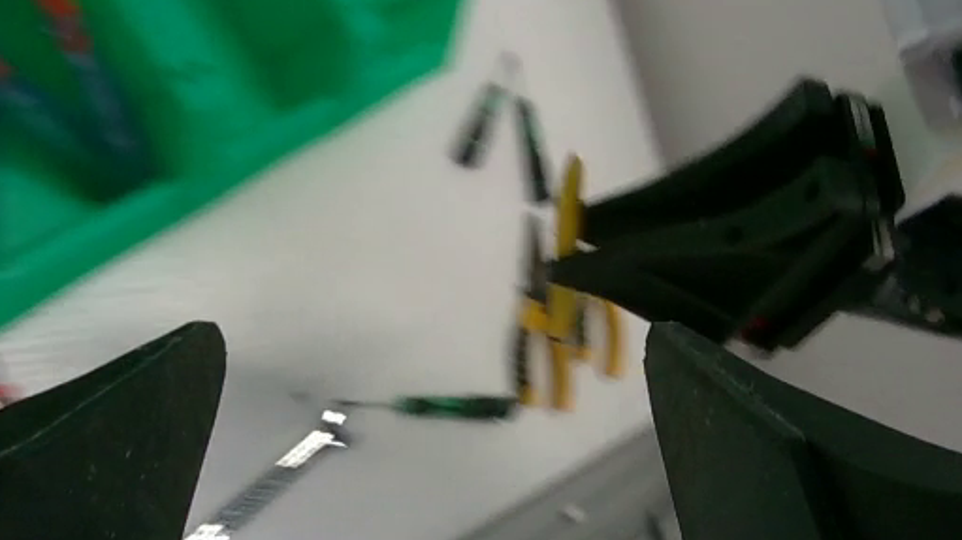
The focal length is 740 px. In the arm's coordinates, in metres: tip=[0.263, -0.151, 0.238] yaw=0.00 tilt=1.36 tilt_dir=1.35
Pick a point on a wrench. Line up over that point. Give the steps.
Wrench: at (211, 537)
Spot straight below the gripper: (48, 449)
Error right in the image ≈ 0.082 m
Error up in the image ≈ -0.034 m
Image right, in the arm's axes = (cos(yaw), sin(yaw)) = (cos(0.00), sin(0.00)) = (1.000, 0.000)
Image up, in the arm's axes = (-sin(yaw), cos(yaw)) = (0.000, 1.000)
Move = error right * image right + error up * image up = 0.082 * (1.000, 0.000) + (-0.034) * (0.000, 1.000) = (0.082, -0.034) m
Target = tip + move = (0.263, -0.151) + (0.082, -0.034) = (0.345, -0.185) m
Distance to move = sqrt(0.082^2 + (-0.034)^2) = 0.089 m
Lined up to begin with (within 0.02 m)? 0.089 >= 0.02, so no
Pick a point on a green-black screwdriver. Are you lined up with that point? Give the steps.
Green-black screwdriver: at (486, 407)
Spot straight below the gripper: (48, 449)
Error right in the image ≈ 0.271 m
Error up in the image ≈ 0.051 m
Image right, in the arm's axes = (cos(yaw), sin(yaw)) = (cos(0.00), sin(0.00)) = (1.000, 0.000)
Image up, in the arm's axes = (-sin(yaw), cos(yaw)) = (0.000, 1.000)
Move = error right * image right + error up * image up = 0.271 * (1.000, 0.000) + 0.051 * (0.000, 1.000) = (0.271, 0.051) m
Target = tip + move = (0.263, -0.151) + (0.271, 0.051) = (0.534, -0.100) m
Distance to move = sqrt(0.271^2 + 0.051^2) = 0.276 m
Lined up (within 0.02 m)? 0.276 >= 0.02, so no
